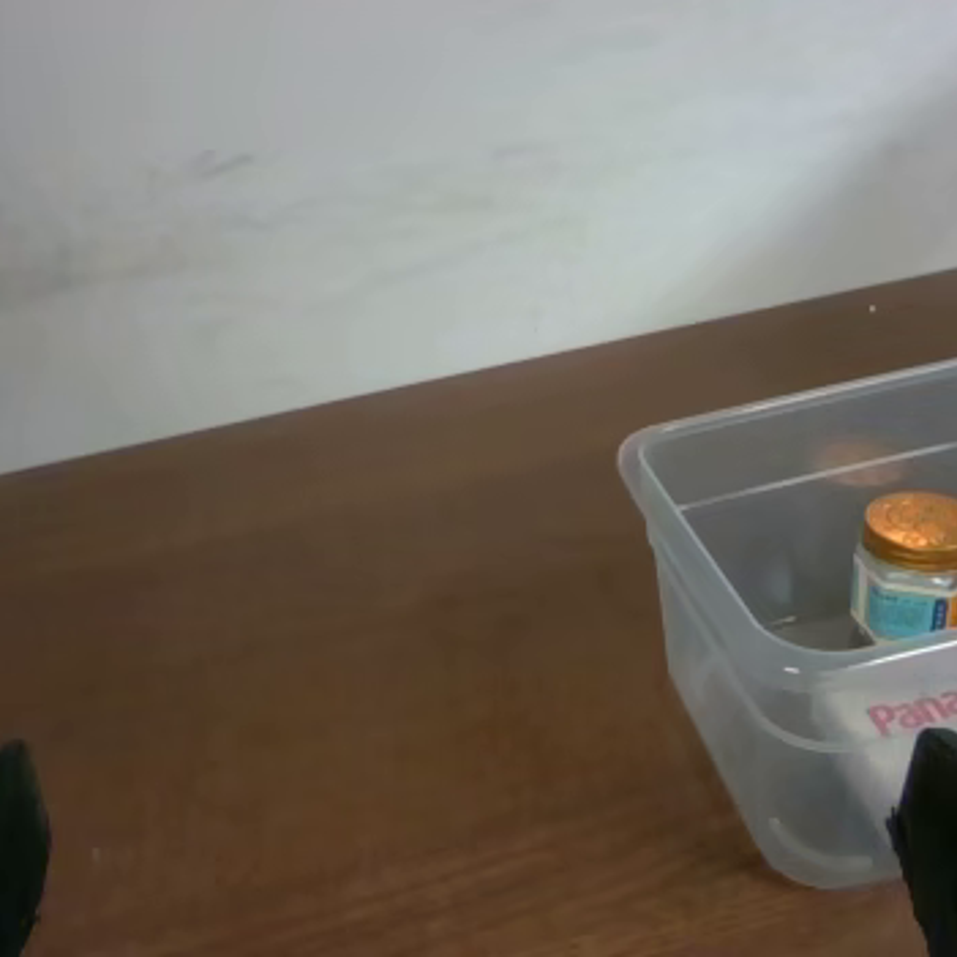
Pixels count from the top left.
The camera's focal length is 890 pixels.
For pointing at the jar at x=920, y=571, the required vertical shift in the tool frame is down.
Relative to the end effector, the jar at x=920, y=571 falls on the right.
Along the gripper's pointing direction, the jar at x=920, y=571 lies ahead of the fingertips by 0.192 m.
